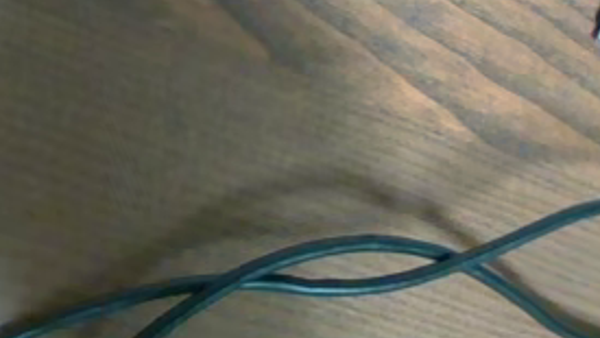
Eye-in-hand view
viewer distance to pixel [55, 269]:
0.18 m
camera-to-pixel [518, 147] distance:
0.25 m
foreground pick, pixel [238, 38] vs pixel [507, 121]:
pixel [238, 38]
closer to viewer pixel [160, 38] vs pixel [409, 221]:
pixel [160, 38]
range pixel [409, 221] to pixel [518, 147]:
0.05 m
